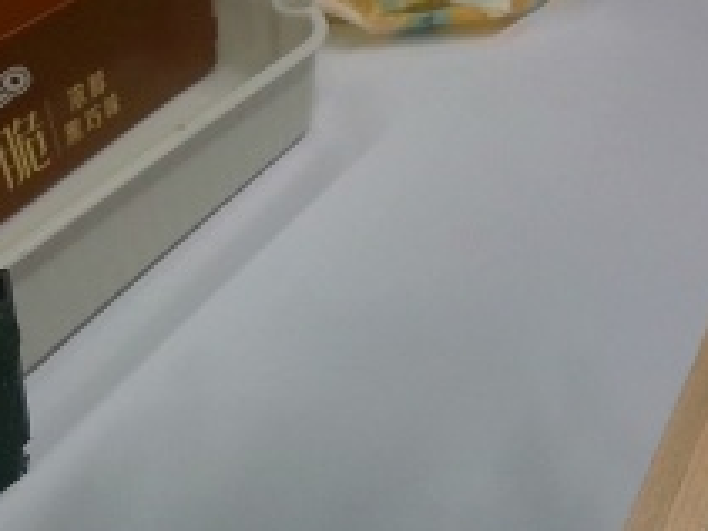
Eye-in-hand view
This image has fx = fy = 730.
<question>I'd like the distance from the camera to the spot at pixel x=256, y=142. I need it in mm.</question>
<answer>236mm</answer>
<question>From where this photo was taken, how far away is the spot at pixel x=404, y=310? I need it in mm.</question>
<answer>210mm</answer>
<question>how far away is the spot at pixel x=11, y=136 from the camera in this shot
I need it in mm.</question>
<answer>212mm</answer>
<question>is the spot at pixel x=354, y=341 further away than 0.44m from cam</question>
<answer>no</answer>
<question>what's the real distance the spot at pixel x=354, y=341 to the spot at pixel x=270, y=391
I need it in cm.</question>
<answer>2.8cm</answer>
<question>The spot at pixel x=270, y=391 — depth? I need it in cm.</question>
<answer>18.9cm</answer>
